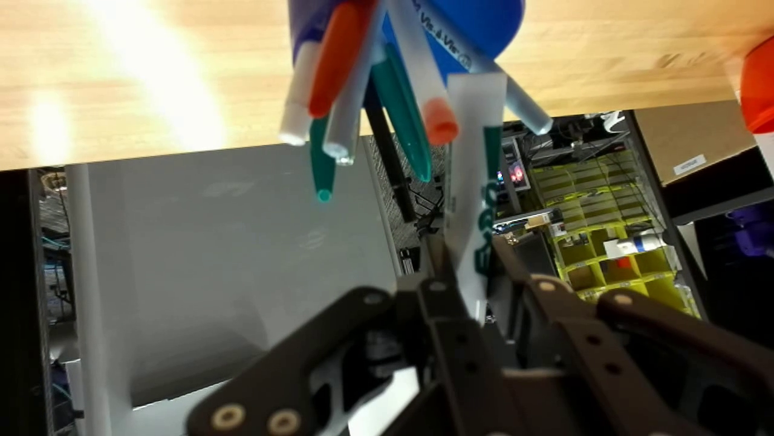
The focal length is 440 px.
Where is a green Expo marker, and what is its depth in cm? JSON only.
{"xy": [471, 200], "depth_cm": 14.6}
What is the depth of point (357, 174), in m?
1.79
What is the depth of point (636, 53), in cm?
42.4
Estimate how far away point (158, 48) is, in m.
0.27
